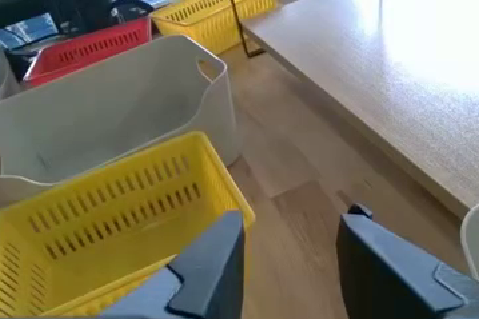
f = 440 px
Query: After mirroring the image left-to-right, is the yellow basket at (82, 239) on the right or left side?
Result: right
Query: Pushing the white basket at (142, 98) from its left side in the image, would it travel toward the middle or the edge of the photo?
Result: the middle
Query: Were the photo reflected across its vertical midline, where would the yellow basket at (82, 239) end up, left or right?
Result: right
